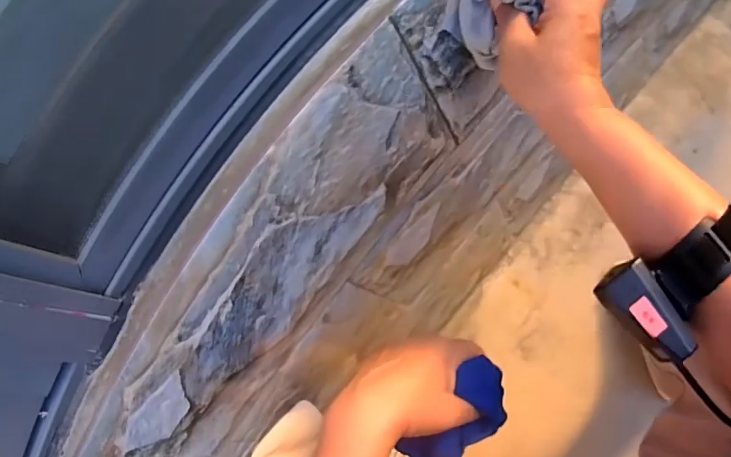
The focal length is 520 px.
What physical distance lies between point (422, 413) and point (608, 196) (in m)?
0.21

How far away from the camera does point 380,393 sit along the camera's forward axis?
36.7cm

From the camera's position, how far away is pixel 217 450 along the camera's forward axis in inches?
18.60

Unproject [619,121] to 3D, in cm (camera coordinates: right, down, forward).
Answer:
(14.5, -6.9, 27.7)

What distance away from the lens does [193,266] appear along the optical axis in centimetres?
31.7

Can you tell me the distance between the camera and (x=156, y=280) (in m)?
0.32

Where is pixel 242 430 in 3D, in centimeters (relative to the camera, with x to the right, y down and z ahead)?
(-13.3, 19.9, 49.5)

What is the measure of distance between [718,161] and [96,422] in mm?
931

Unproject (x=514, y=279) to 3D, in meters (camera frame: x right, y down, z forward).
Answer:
(0.237, 0.079, 0.801)

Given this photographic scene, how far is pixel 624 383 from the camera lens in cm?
71.4

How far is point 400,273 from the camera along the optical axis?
565 millimetres

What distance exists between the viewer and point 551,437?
28.58 inches

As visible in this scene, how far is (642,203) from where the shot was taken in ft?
0.89

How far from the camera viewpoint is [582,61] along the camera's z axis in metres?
0.29
